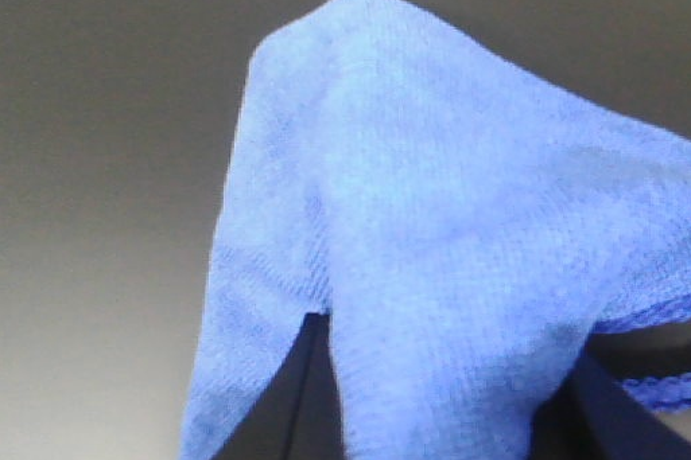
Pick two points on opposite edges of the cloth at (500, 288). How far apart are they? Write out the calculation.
Real size ≈ 8.7 cm
Opposite edges: (216, 230), (666, 323)
Size in pixels = √((666 − 216)² + (323 − 230)²) = 460 px
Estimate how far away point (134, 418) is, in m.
0.126
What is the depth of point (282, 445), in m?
0.080
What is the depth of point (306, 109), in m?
0.125
